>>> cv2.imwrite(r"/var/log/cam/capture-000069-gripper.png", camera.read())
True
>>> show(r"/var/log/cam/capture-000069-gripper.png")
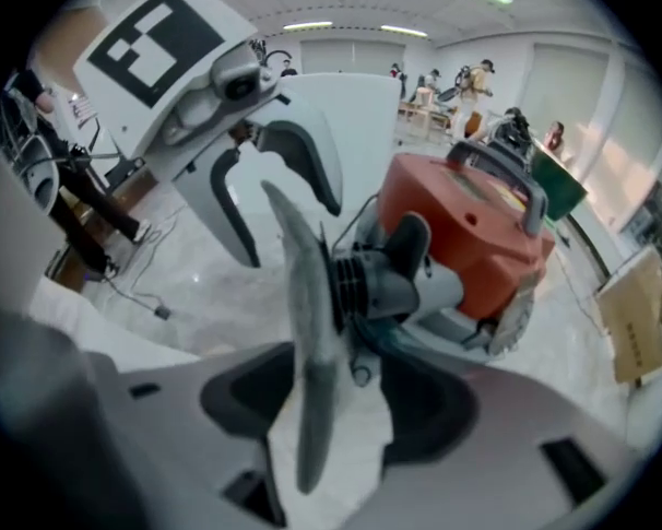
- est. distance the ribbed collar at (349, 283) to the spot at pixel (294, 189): 29 inches
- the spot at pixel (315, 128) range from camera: 4 inches
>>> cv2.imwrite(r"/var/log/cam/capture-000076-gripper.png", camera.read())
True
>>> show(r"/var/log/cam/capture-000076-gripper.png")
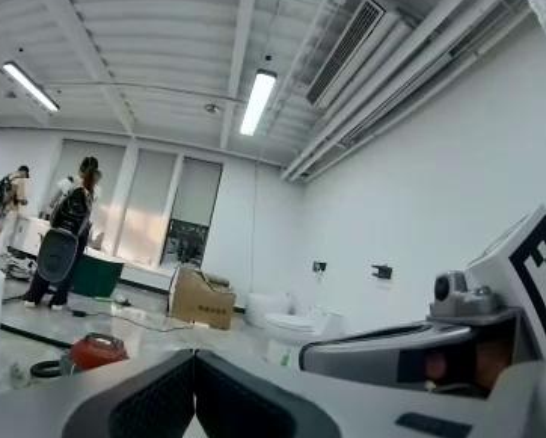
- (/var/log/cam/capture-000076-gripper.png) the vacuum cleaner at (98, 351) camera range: 23 inches
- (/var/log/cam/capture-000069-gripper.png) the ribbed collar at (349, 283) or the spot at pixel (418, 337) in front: the ribbed collar at (349, 283)
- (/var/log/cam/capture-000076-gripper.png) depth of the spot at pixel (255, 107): 101 inches
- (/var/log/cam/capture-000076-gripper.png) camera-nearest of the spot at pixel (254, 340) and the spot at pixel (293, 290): the spot at pixel (254, 340)
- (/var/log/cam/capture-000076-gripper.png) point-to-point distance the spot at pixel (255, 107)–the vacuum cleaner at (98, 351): 106 inches
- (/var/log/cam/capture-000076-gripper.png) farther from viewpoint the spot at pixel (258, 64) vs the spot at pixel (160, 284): the spot at pixel (160, 284)
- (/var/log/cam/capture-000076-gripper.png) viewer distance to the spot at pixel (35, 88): 70 inches
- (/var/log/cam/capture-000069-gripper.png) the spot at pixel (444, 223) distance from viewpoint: 4 inches
